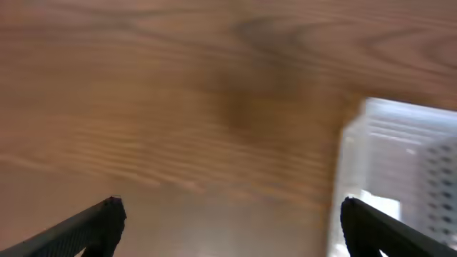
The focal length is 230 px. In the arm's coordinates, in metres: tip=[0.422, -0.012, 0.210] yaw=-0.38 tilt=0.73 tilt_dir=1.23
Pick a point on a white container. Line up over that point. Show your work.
White container: pixel (400, 171)
Spot straight below the gripper: (235, 200)
Gap right in the image ~ 0.219 m
Gap up in the image ~ 0.037 m
Image right, in the arm's axes = (cos(yaw), sin(yaw)) = (cos(-0.38), sin(-0.38)) = (0.929, -0.371)
Image up, in the arm's axes = (-sin(yaw), cos(yaw)) = (0.371, 0.929)
Move = gap right * image right + gap up * image up = 0.219 * (0.929, -0.371) + 0.037 * (0.371, 0.929) = (0.217, -0.047) m
New position = tip + move = (0.422, -0.012) + (0.217, -0.047) = (0.639, -0.059) m
Distance to move = sqrt(0.217**2 + (-0.047)**2) = 0.222 m
Lined up to begin with (within 0.02 m)? 0.222 >= 0.02, so no
